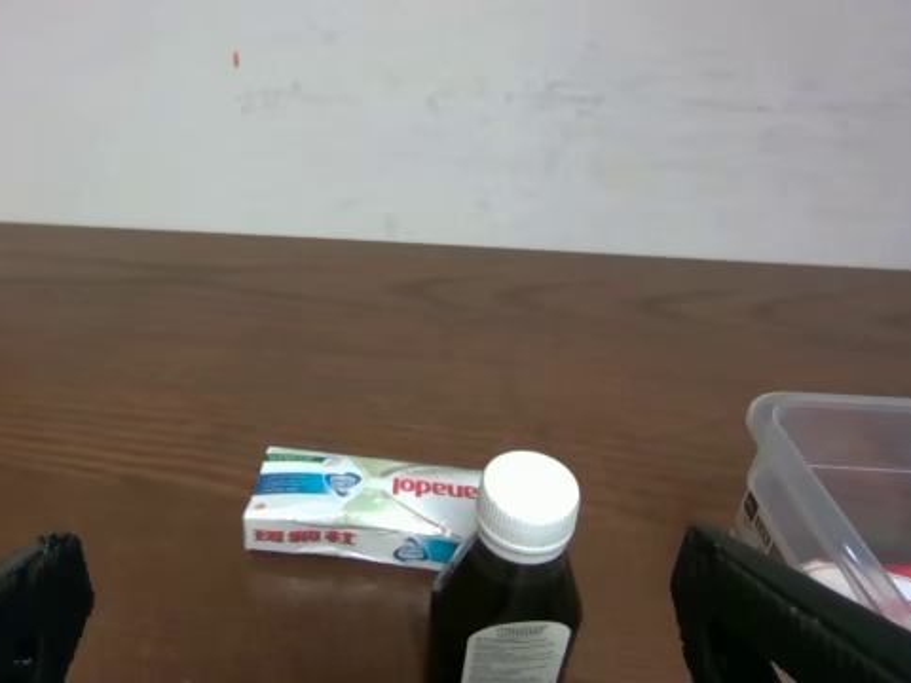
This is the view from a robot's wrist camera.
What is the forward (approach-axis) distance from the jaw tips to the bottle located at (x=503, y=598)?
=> approx. 2.6in
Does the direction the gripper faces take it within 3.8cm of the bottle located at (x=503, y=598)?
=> no
